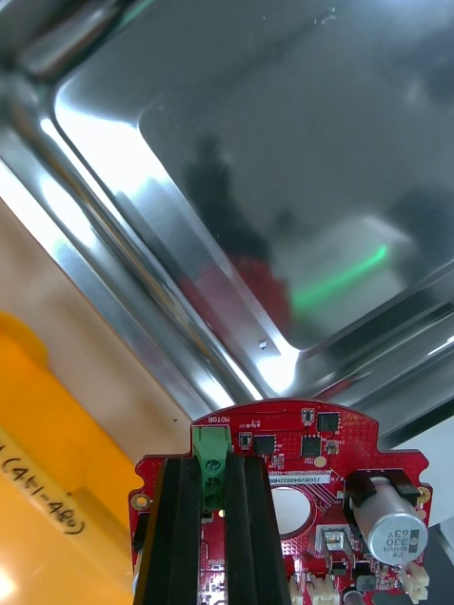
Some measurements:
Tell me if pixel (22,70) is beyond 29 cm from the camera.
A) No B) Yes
A) No
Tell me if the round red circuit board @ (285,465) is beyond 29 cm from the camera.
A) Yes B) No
B) No
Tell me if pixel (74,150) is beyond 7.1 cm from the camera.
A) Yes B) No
A) Yes
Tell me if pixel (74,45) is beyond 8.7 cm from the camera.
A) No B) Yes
B) Yes
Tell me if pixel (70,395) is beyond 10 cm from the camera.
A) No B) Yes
B) Yes
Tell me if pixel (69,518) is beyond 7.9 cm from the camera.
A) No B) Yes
B) Yes
